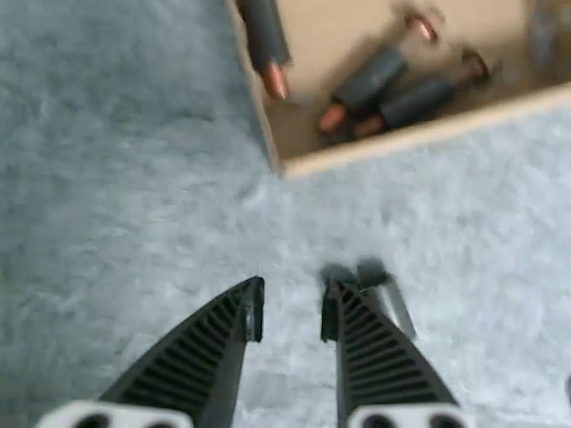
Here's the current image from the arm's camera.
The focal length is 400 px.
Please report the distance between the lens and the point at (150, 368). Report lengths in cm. It's about 8.5 cm away.
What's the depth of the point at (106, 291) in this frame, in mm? The depth is 199 mm.
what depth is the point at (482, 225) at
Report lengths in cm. Roughly 20.9 cm.
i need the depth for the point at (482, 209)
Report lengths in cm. The point at (482, 209) sits about 20.8 cm away.
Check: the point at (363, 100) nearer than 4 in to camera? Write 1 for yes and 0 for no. 0
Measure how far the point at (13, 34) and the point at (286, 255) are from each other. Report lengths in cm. Looks like 16.8 cm.
